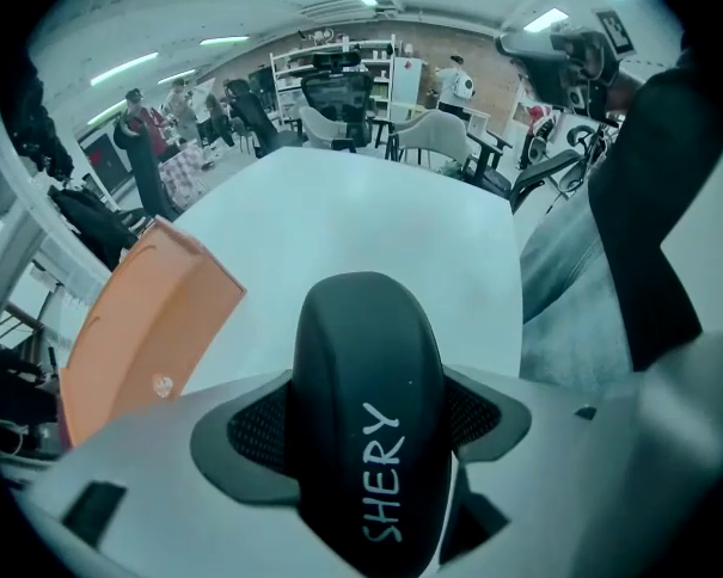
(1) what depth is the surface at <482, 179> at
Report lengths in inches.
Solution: Roughly 35.3 in.
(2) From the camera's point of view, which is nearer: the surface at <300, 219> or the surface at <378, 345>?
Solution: It looks like the surface at <378, 345> is nearer.
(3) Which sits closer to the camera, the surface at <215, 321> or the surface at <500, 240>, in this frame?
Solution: The surface at <215, 321> is closer.
